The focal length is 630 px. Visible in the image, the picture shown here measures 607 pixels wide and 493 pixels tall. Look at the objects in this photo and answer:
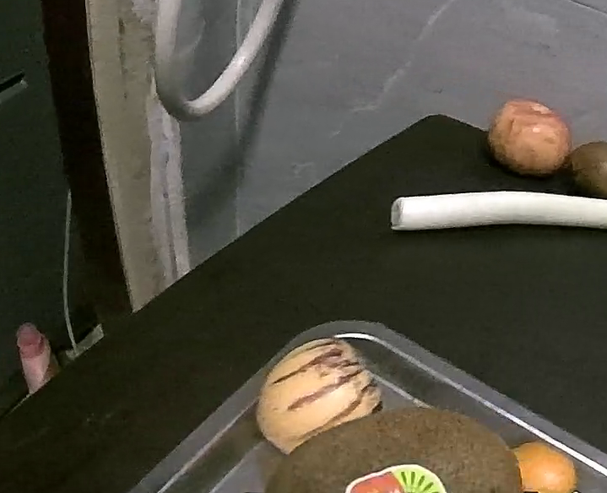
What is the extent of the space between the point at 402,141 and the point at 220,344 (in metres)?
0.263

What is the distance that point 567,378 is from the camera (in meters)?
0.327

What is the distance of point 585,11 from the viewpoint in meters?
0.444

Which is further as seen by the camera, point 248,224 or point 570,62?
point 248,224

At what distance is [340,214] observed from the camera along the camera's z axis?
433 mm

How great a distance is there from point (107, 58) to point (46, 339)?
0.690 metres

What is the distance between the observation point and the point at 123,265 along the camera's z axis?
0.794 metres

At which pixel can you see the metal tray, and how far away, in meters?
[452, 365], 0.309 meters

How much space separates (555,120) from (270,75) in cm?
33.3

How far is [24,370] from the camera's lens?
1.091 metres

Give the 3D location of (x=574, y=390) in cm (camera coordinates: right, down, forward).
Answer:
(14.9, 7.7, 32.0)

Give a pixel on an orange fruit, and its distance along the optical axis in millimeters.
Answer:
(545,467), 244 millimeters

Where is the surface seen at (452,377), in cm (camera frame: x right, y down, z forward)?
(7.3, 6.4, 30.2)

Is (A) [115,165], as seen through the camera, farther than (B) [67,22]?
Yes

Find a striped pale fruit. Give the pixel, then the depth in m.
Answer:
(319, 393), 0.254 m

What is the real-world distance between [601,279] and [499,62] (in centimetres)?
22.0

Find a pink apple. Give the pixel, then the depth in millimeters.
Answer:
(528,136), 466 millimeters

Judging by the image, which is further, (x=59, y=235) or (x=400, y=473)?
(x=59, y=235)

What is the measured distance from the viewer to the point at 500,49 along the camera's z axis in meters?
0.510

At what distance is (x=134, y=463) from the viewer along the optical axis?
0.910 feet

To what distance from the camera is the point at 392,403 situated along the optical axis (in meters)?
0.307

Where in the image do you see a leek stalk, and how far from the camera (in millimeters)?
(541, 212), 422 millimeters
